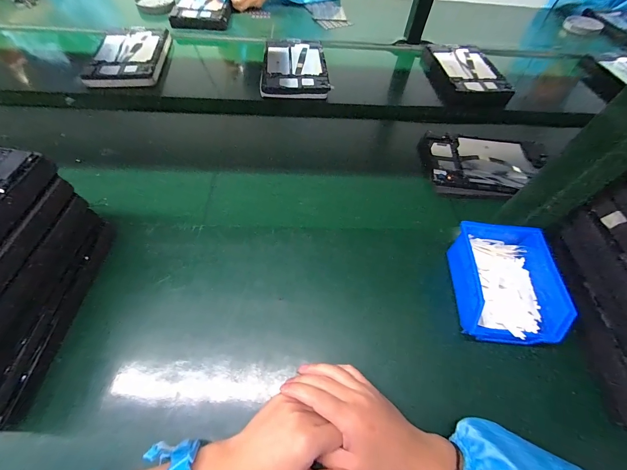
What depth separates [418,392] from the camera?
0.37 metres

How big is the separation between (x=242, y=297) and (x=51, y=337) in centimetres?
22.1

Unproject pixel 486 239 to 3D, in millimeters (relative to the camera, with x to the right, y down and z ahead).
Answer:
(250, 6, 392)

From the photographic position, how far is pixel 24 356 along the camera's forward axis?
0.29 metres

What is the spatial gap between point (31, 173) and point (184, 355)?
257 millimetres

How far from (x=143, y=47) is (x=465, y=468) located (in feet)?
3.42

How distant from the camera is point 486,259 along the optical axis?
366 millimetres

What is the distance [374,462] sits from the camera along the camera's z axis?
0.804 feet

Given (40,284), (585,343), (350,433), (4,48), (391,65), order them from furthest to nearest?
(4,48), (391,65), (585,343), (40,284), (350,433)

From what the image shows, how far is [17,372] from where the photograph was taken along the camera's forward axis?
0.950ft

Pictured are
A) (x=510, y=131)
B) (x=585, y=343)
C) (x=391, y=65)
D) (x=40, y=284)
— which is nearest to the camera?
(x=40, y=284)

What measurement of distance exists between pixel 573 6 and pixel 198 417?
75.07 inches

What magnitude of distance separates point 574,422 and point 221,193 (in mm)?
604

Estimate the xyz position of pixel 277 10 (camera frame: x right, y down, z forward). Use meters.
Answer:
(-0.134, -0.831, 1.002)

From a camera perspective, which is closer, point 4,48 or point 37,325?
point 37,325

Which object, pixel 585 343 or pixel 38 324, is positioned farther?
pixel 585 343

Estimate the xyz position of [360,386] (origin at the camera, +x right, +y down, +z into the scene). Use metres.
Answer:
(0.050, 0.162, 0.288)

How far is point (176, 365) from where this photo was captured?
0.33 meters

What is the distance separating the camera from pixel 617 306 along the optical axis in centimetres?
31.0

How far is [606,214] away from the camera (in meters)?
0.33

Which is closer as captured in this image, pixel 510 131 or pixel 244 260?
pixel 244 260

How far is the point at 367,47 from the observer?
901 mm

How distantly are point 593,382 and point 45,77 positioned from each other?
1918 mm
